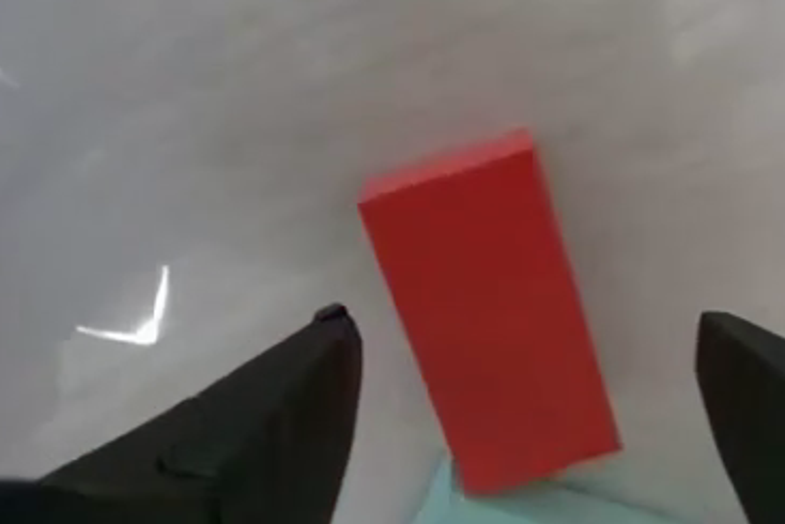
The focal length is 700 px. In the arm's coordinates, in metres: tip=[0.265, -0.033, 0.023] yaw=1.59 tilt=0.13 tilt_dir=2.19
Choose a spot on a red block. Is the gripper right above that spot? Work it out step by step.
Red block: pixel (486, 309)
Where the gripper would land: (526, 322)
Gap right in the image ≈ -0.007 m
Gap up in the image ≈ 0.002 m
Image right, in the arm's axes = (cos(yaw), sin(yaw)) = (cos(1.59), sin(1.59)) = (-0.019, 1.000)
Image up, in the arm's axes = (-sin(yaw), cos(yaw)) = (-1.000, -0.019)
Move = gap right × image right + gap up × image up = -0.007 × (-0.019, 1.000) + 0.002 × (-1.000, -0.019) = (-0.002, -0.007) m
Goal = tip + move = (0.265, -0.033) + (-0.002, -0.007) = (0.263, -0.040) m
Length of the move = √((-0.002)² + (-0.007)²) = 0.007 m
Lined up (within 0.02 m)? 0.007 < 0.02, so yes
